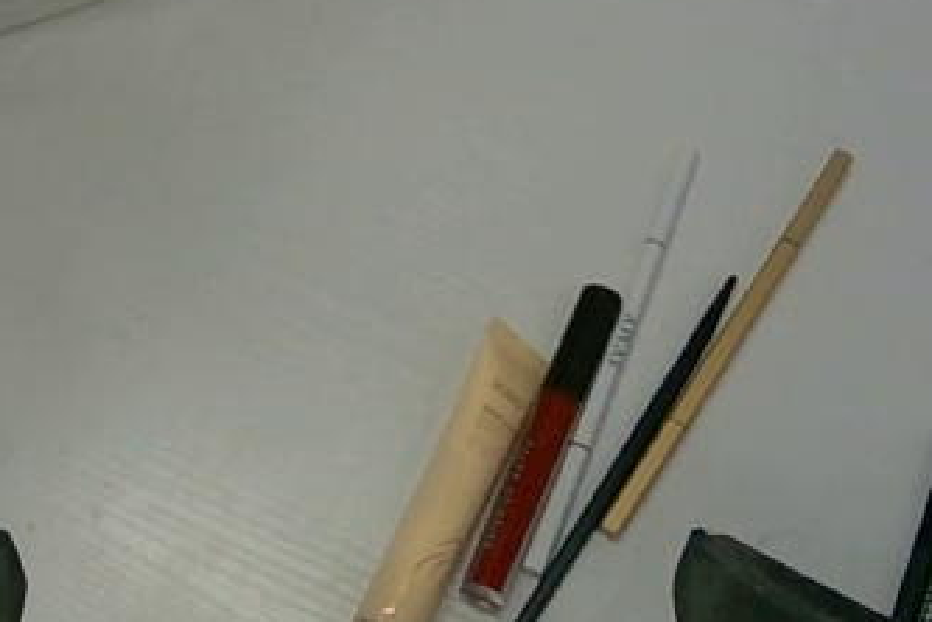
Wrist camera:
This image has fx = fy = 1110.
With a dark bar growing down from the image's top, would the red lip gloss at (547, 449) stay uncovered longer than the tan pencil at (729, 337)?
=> yes
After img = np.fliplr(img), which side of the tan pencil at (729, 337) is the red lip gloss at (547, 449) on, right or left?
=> right
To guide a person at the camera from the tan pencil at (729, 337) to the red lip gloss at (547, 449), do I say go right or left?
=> left
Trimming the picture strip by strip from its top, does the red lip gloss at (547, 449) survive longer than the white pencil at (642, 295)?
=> yes
